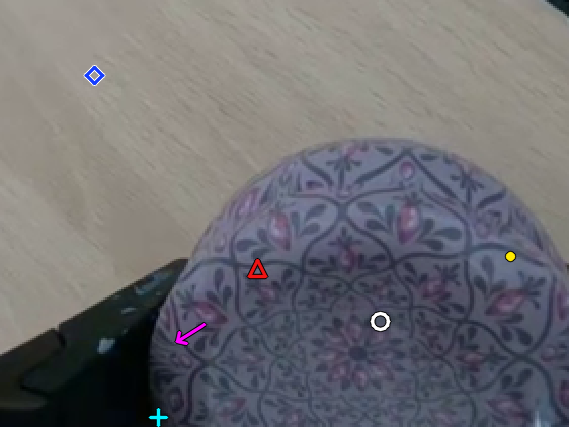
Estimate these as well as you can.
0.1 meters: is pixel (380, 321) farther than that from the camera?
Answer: No.
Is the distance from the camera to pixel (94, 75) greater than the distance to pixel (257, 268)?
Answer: Yes.
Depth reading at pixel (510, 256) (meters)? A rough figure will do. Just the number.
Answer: 0.07
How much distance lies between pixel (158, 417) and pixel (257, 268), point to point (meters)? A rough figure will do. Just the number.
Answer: 0.03
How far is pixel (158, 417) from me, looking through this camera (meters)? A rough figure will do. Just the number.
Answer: 0.08
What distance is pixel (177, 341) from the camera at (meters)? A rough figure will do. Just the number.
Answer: 0.08
